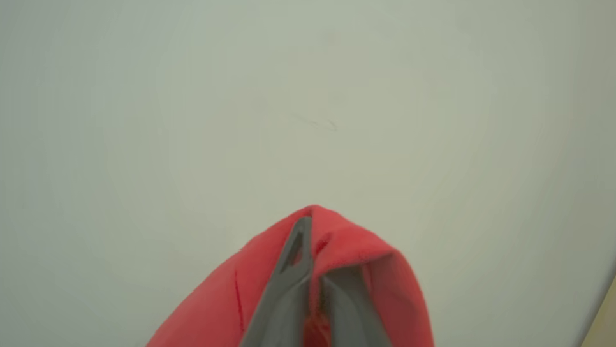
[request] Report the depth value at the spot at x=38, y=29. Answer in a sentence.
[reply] The spot at x=38, y=29 sits about 48.0 cm away.
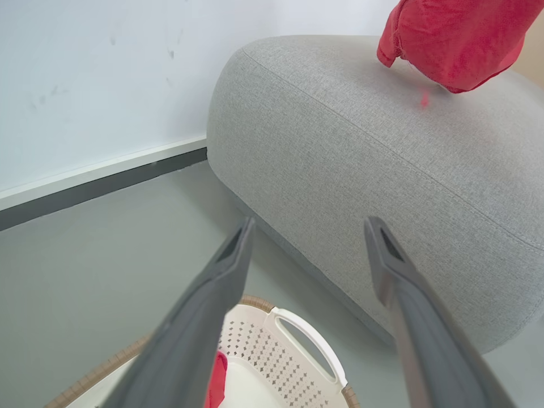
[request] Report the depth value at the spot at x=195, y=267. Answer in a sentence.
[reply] The spot at x=195, y=267 sits about 50.1 cm away.
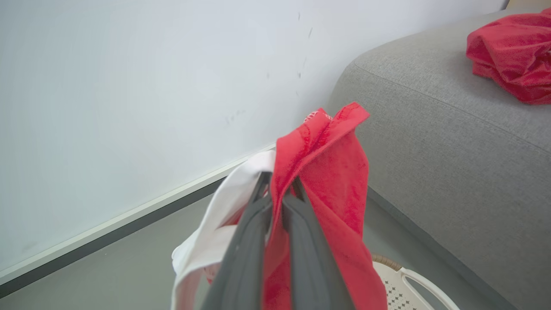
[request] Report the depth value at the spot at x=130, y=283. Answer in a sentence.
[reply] The spot at x=130, y=283 sits about 41.6 cm away.
